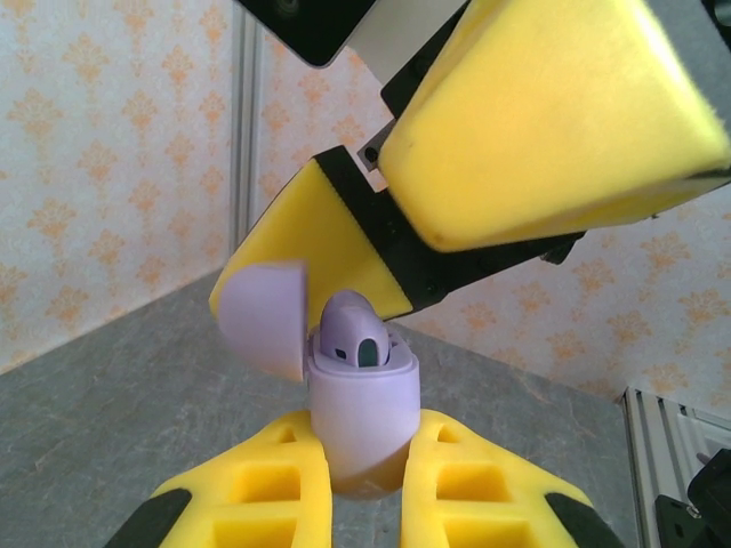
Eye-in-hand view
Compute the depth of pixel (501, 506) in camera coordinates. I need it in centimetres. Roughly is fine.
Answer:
About 6 centimetres from the camera.
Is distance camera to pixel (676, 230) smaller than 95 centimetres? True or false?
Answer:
true
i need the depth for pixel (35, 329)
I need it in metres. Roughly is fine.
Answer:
The depth is 0.58 metres.
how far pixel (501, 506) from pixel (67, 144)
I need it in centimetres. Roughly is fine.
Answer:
Around 65 centimetres, point to point.
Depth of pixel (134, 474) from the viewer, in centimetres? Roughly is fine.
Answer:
43 centimetres.
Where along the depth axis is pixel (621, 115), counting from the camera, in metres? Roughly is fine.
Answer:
0.05 metres, roughly.
